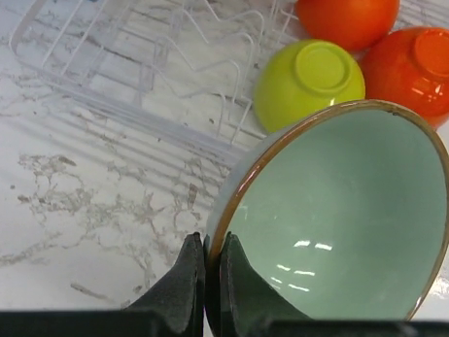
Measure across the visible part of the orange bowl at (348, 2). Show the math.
True size ≈ 10.2 cm
Edge pixels: (296, 6), (398, 6)
Size in the image = 398 - 296 = 102 px
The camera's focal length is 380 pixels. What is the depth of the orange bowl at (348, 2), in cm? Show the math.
Distance from the camera = focal length · true size / size in the image = 380 · 10.2 / 102 = 38.0 cm
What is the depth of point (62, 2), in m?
0.447
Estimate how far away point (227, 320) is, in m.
0.072
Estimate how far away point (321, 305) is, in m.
0.185
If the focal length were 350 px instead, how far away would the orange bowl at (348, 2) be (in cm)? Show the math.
Distance from the camera = focal length · true size / size in the image = 350 · 10.2 / 102 = 35.0 cm
